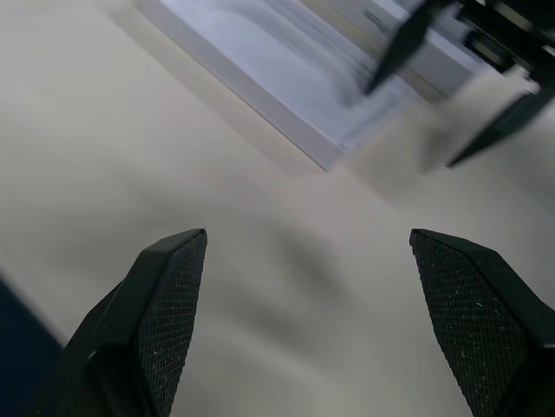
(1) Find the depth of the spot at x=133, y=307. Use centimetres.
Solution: 6.2 cm
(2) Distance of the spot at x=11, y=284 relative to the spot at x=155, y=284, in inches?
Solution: 4.3 in
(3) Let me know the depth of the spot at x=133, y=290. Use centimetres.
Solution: 6.6 cm
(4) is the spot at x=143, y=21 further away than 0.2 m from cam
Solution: yes
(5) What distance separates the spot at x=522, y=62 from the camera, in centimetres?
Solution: 17.4 cm
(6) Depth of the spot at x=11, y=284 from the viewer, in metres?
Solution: 0.136 m
